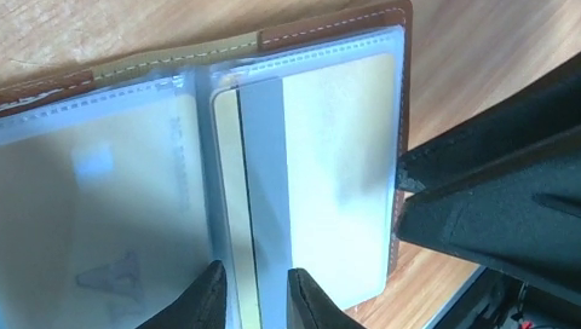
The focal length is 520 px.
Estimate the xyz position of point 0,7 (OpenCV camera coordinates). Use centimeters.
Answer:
(-5.7, -3.1, 10.1)

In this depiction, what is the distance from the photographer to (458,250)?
0.482 feet

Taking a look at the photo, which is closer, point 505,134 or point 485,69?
point 505,134

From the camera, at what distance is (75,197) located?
0.366ft

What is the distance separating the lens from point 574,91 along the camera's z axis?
15.4 cm

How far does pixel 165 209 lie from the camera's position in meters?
0.13

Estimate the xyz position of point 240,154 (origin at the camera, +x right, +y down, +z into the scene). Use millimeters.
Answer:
(-13, -2, 135)

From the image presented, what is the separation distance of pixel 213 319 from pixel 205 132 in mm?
46

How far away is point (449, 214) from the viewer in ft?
0.47

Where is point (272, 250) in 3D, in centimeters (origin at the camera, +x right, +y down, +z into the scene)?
(-0.5, 2.6, 15.4)

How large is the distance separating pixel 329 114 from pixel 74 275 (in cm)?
7.9

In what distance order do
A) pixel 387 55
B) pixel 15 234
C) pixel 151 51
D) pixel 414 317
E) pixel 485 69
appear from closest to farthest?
pixel 15 234
pixel 151 51
pixel 387 55
pixel 485 69
pixel 414 317

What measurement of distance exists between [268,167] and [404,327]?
162 millimetres

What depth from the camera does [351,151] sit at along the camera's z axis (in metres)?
0.16

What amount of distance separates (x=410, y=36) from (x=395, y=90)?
1.18 inches

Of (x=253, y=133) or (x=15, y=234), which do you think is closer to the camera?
(x=15, y=234)

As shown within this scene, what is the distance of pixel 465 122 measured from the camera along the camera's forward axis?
0.17m

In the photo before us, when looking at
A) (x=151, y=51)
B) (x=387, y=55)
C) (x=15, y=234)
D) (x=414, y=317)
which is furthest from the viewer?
(x=414, y=317)

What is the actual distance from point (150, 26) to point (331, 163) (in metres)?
0.06

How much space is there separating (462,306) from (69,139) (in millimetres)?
253

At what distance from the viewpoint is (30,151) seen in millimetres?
103

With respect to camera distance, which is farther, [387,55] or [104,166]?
[387,55]

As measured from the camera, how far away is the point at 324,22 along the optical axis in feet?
0.49
